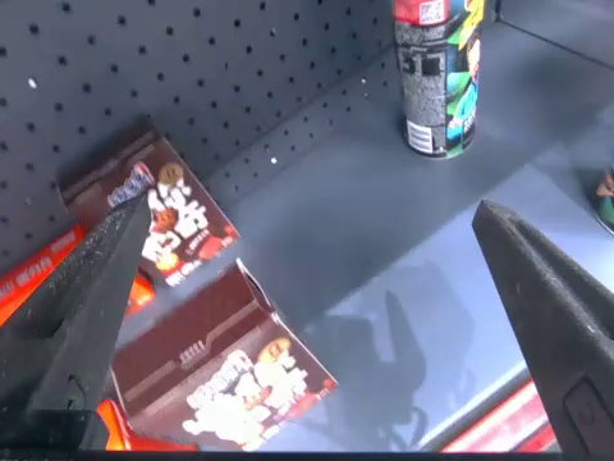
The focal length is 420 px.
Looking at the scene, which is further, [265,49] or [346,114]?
[346,114]

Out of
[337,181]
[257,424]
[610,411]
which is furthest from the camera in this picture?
[337,181]

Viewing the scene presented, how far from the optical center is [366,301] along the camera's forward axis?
0.364 meters

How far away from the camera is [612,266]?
327 millimetres

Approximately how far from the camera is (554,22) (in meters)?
0.478

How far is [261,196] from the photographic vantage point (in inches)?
18.05

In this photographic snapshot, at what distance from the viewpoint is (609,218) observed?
33.7 centimetres

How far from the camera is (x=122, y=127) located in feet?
1.117

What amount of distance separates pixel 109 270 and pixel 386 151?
388 millimetres

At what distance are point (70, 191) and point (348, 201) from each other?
0.816 feet

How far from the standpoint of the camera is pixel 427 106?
0.365m

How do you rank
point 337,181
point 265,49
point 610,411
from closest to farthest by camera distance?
point 610,411
point 265,49
point 337,181

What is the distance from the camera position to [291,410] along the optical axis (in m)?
0.307

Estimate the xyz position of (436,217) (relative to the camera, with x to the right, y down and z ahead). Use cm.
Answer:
(11.7, -1.2, 38.9)

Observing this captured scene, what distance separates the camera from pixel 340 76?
16.94 inches

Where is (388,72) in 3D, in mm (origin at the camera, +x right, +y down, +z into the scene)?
(86, -168, 458)

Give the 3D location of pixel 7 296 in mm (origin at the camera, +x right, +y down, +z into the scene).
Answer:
(-254, 56, 340)

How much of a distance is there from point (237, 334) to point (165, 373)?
4.1 centimetres

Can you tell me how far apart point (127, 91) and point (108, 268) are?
11.14 inches

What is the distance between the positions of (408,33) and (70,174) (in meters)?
0.282

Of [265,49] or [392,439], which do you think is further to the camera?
[265,49]

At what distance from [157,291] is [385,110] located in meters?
0.312

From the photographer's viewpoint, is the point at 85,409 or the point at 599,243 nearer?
the point at 85,409
